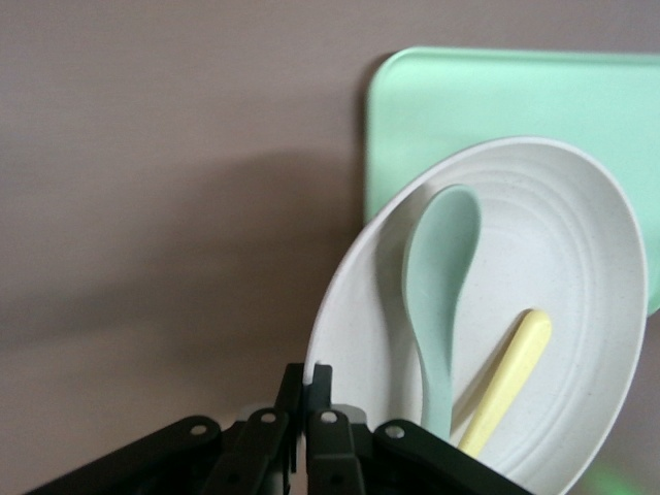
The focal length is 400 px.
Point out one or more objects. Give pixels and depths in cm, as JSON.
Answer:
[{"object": "pale speckled plate", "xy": [578, 238], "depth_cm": 19.3}, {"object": "teal spoon", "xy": [440, 279], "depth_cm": 16.5}, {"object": "light-green rectangular tray", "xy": [495, 93], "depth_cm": 30.9}, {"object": "yellow fork", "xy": [512, 375], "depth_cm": 19.9}]

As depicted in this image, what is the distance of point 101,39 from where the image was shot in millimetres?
223

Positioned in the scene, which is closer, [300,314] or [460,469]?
[460,469]

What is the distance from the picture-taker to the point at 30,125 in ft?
0.733

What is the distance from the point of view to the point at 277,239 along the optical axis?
0.290 m

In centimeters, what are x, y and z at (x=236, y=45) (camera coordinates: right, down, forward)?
(-6.0, -12.7, 24.5)

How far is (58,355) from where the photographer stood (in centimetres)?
26.3

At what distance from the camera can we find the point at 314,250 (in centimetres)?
30.1

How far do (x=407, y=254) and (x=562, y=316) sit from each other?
0.111m

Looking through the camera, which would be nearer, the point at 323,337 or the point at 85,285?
the point at 323,337

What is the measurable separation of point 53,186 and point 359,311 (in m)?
0.203

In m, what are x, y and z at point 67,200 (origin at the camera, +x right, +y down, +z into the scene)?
(-0.161, -0.031, 0.240)

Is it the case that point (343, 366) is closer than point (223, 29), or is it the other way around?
point (343, 366)

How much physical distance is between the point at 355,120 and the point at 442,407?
0.197 meters

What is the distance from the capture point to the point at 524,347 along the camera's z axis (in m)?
0.199

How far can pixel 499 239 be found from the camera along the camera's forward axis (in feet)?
0.610

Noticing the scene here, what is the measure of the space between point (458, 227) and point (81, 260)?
0.751ft

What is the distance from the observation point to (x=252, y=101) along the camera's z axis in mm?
258
